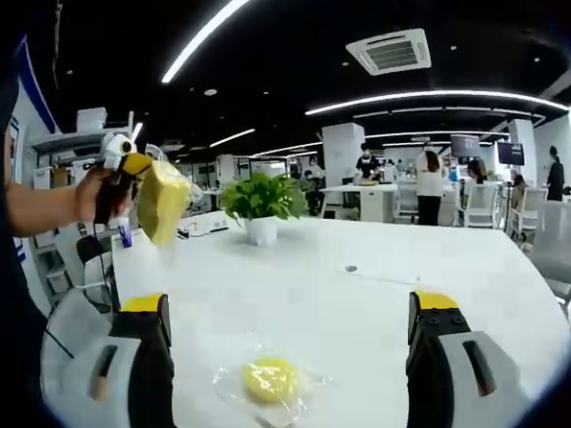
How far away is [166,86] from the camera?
2359 millimetres

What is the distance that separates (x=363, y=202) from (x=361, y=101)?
6.928 feet

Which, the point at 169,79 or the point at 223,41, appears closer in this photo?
the point at 223,41

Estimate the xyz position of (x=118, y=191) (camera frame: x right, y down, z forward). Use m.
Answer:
(-0.276, -0.034, 0.247)

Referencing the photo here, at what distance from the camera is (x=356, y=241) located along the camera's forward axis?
819 mm

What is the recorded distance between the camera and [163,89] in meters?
2.403

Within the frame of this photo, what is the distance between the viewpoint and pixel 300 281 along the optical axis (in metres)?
0.555

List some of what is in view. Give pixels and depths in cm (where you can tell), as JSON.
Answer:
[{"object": "potted plant", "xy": [261, 203], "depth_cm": 82.5}, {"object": "white table", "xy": [384, 259], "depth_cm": 61.2}, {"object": "clear bag", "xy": [271, 384]}]

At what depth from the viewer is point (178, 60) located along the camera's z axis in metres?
1.694

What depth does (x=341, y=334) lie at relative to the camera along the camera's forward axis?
12.88 inches

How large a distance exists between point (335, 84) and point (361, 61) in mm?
1177

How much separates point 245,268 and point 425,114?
5.989 metres

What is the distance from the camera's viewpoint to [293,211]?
911mm

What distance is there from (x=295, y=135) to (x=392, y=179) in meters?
3.093

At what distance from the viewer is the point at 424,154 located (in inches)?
81.38

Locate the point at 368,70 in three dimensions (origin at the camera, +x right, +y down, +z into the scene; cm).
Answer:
(108.1, -188.1, 199.9)

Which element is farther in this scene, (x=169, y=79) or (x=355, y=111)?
(x=355, y=111)

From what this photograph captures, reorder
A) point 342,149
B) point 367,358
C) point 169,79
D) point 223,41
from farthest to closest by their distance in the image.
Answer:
point 342,149 → point 169,79 → point 223,41 → point 367,358
